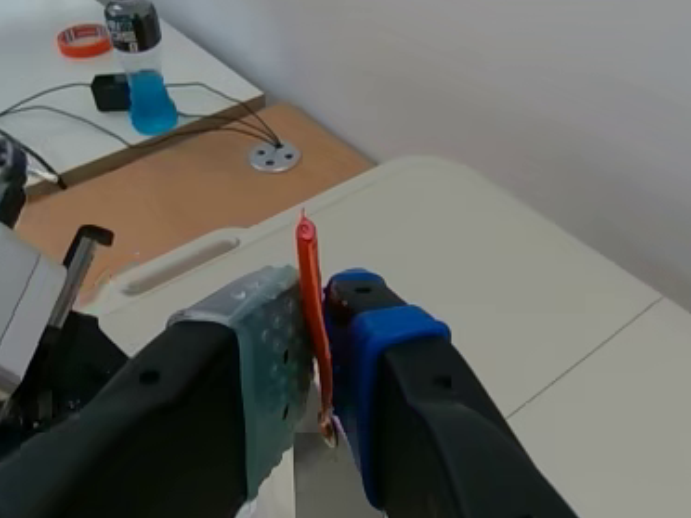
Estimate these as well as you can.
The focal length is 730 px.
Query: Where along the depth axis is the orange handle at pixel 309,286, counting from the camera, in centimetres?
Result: 12.1 centimetres
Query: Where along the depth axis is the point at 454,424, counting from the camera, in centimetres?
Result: 8.0 centimetres
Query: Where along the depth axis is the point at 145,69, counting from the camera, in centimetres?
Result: 107.9 centimetres
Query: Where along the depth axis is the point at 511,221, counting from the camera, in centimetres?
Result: 62.3 centimetres
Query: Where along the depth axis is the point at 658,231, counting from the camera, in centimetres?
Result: 70.9 centimetres
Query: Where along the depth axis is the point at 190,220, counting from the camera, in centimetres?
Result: 98.0 centimetres
